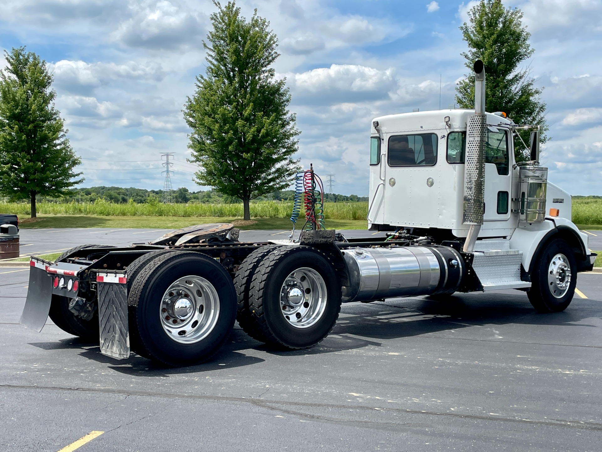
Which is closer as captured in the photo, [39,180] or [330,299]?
[330,299]

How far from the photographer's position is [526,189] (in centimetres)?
956

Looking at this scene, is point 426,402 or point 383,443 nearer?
point 383,443

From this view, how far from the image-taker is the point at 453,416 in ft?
15.7

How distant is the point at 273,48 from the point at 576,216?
20.5 meters

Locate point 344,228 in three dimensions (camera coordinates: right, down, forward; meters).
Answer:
(2.15, 0.15, 30.27)

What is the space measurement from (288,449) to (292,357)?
2594 mm

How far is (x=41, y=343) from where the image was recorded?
732 centimetres

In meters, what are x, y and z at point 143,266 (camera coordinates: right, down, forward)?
(-1.61, 0.42, 6.20)

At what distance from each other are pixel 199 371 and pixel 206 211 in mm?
37228

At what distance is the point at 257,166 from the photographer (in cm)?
3453

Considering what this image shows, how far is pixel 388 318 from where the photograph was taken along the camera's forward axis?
921cm

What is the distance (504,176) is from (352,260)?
313 centimetres

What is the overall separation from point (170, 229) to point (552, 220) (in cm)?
2412

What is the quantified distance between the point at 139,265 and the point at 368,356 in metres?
2.68

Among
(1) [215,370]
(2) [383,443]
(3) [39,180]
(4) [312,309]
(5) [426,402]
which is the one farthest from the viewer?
(3) [39,180]

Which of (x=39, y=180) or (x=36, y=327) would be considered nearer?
(x=36, y=327)

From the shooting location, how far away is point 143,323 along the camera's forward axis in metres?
5.88

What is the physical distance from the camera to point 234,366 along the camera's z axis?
20.6ft

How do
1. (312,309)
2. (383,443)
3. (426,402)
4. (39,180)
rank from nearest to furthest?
(383,443) < (426,402) < (312,309) < (39,180)

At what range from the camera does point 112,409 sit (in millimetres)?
4875

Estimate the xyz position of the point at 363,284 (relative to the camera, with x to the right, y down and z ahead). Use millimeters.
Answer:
(826, 764, 7961)

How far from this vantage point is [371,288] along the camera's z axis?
8.05 m
